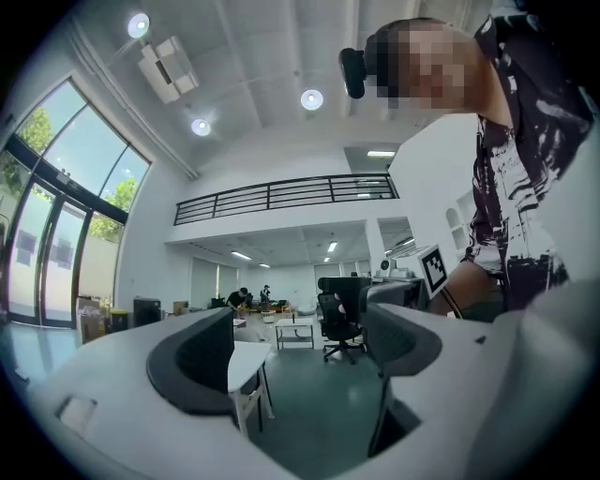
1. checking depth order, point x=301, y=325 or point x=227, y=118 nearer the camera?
point x=301, y=325
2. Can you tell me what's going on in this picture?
A fisheye view shows a bright, high-ceilinged workspace with tall windows, desks and chairs, and a person with a device on their head leaning in at the right.
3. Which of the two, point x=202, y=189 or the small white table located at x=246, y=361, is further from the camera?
point x=202, y=189
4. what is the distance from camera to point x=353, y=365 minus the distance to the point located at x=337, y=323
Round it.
-61 centimetres
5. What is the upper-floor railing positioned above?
The railing is above the open ground-floor area with the desks and chairs.
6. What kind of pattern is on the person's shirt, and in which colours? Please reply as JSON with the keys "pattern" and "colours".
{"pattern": "irregular abstract print", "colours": ["black", "white"]}
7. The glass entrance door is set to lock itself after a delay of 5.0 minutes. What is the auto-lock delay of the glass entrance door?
The glass entrance door locks itself after 5.0 minutes.
